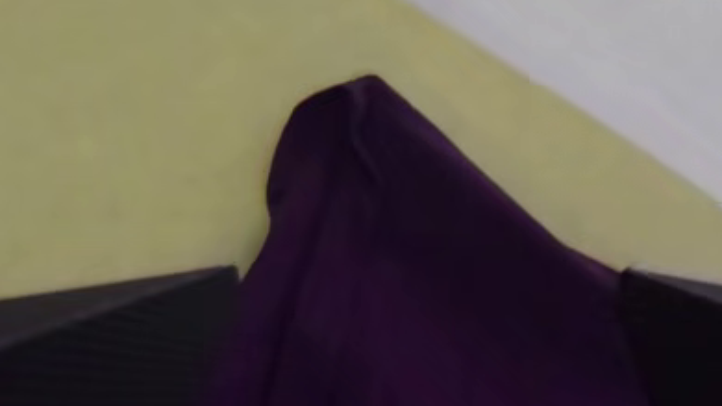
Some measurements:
- What's the distance to pixel x=447, y=86 from the camera position? Report lengths in cm.
= 34.3
- If I'm looking through this camera, how far away is pixel x=358, y=225? Report lengths in cm.
= 28.5
- Judging from the image, how far is pixel x=291, y=347 from pixel x=595, y=15? Report lengths in cm.
= 35.2
- Depth to pixel x=611, y=190, please. Report lengths in cm.
= 36.1
- Depth reading at pixel x=28, y=45? Report lengths in cm.
= 25.9
- As seen in the photo, which lies farther from the camera: pixel x=595, y=15 or pixel x=291, y=347?
= pixel x=595, y=15
- How far does pixel x=611, y=190 sit from pixel x=358, y=225? Report lengths in cm.
= 16.9
- What is the depth value of pixel x=173, y=65? Report lengths in cm.
= 28.4
